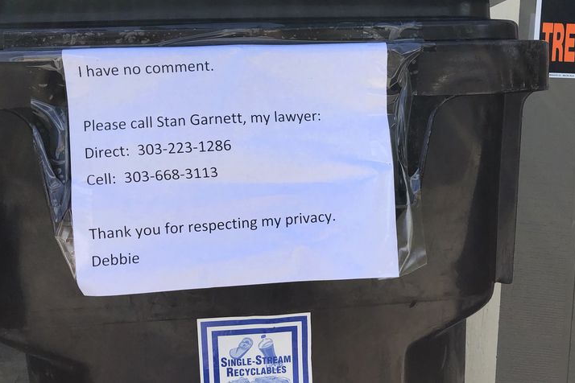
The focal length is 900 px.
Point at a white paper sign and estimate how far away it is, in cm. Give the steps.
Location: (229, 166)
Opposite edges: (72, 168), (391, 163)
Span in the image = sqrt((391 - 72)^2 + (168 - 163)^2) = 319 px
True span: about 27.7 cm
Depth = focal length * true span / span in the image = 900 * 27.7 / 319 = 78.2 cm
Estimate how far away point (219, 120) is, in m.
0.775
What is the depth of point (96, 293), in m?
0.778
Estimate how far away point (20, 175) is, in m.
0.785
